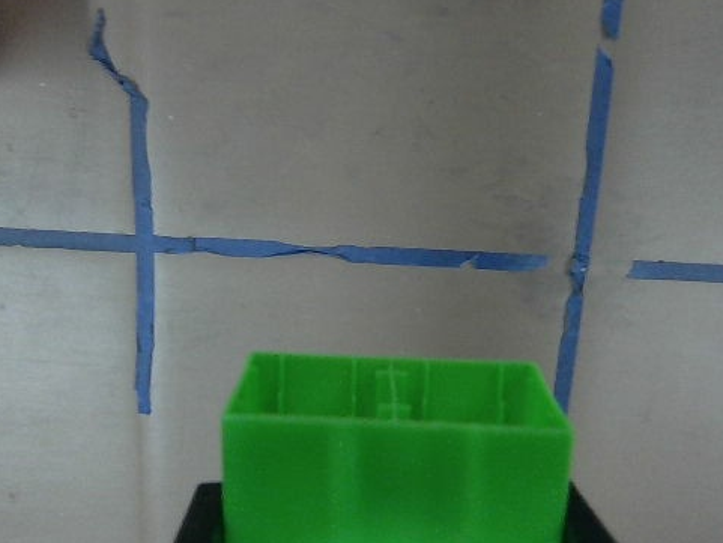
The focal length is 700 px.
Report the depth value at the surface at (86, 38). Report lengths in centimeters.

About 34.8 centimeters

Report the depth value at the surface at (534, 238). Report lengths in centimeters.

About 38.3 centimeters

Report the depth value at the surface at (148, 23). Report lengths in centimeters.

About 34.7 centimeters

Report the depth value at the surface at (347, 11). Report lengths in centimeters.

About 34.9 centimeters

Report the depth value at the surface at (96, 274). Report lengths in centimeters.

About 38.1 centimeters

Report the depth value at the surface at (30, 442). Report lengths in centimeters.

About 40.7 centimeters

